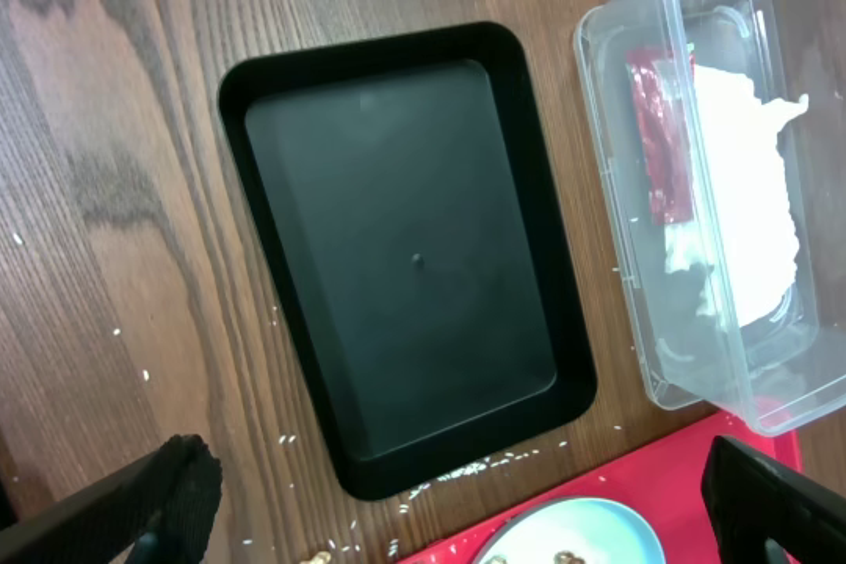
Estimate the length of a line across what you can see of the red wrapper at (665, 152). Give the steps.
Real span ≈ 13.2 cm
Edge pixels: (649, 49), (676, 221)
Apparent span = √((676 - 649)² + (221 - 49)²) = 174 px
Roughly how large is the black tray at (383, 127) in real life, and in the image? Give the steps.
Real span ≈ 28.6 cm
Edge pixels: (359, 43), (485, 453)
Apparent span = √((485 - 359)² + (453 - 43)²) = 429 px
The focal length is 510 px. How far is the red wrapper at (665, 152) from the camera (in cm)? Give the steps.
Depth = focal length · real span / apparent span = 510 · 13.2 / 174 = 38.7 cm
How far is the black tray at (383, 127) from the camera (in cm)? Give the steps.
Depth = focal length · real span / apparent span = 510 · 28.6 / 429 = 34.0 cm
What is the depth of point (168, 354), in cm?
31.0
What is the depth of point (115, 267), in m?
0.30
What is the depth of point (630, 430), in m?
0.42
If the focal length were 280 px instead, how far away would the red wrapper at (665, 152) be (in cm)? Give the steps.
Depth = focal length · real span / apparent span = 280 · 13.2 / 174 = 21.2 cm
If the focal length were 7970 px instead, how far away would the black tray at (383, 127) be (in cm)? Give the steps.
Depth = focal length · real span / apparent span = 7970 · 28.6 / 429 = 531.3 cm
